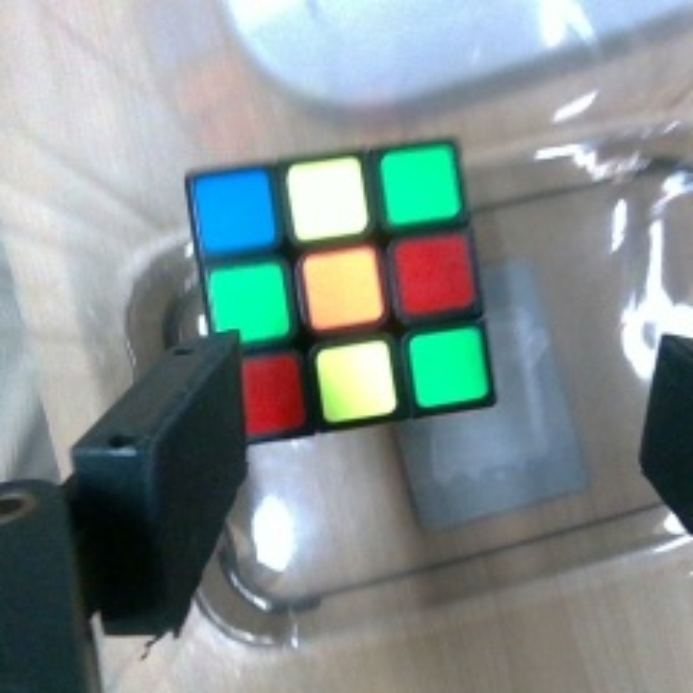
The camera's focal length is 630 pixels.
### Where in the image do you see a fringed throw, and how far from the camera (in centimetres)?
This image doesn't seem to have a fringed throw in it.

